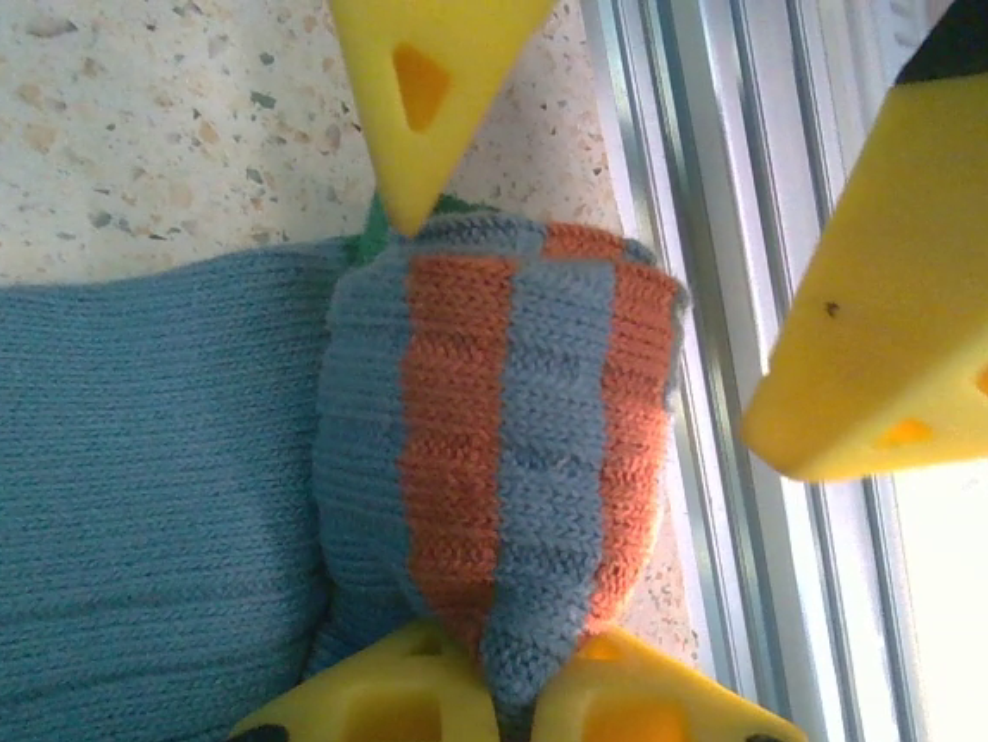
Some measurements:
To aim the arm at the grey-blue sock at <126, 518>, jog it 5.1cm left and 2.1cm up.
